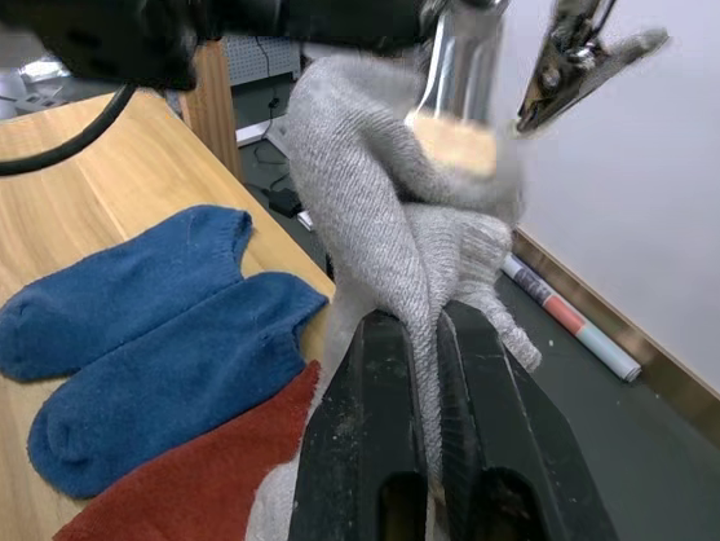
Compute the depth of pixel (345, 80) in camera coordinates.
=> Somewhere near 0.102m.
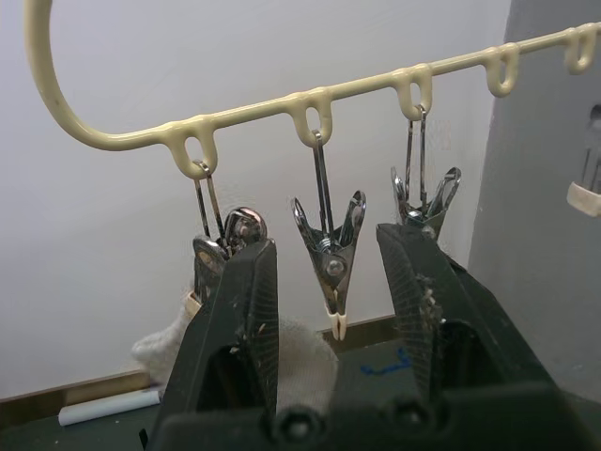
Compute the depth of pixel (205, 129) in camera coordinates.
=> Somewhere near 0.167m.
